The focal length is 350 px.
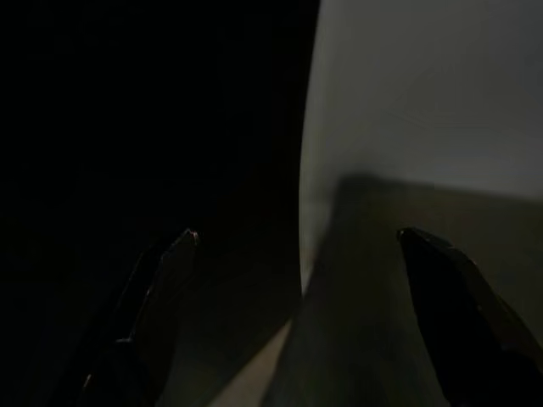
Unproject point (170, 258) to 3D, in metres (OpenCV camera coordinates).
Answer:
(-0.025, 0.014, 0.088)

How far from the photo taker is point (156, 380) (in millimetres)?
79

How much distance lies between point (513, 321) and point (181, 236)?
0.257 feet

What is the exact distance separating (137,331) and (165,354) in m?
0.017

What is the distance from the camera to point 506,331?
0.068 metres

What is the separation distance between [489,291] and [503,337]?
11 millimetres

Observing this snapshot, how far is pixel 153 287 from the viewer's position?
7.9cm

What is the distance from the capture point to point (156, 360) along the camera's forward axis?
79 mm

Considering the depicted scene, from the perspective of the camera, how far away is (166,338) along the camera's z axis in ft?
0.283

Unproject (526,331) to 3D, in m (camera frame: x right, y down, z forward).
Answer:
(0.050, 0.025, 0.068)

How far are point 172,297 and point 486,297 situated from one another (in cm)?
7.2

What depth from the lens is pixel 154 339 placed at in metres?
0.080

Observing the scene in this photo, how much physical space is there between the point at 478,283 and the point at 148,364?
2.95 inches

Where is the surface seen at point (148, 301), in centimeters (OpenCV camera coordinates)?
(-2.7, 2.2, 7.7)

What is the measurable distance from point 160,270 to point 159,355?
0.020 m

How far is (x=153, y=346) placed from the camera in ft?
0.256

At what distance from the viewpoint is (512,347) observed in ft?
0.213

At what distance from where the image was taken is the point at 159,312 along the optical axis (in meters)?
0.082
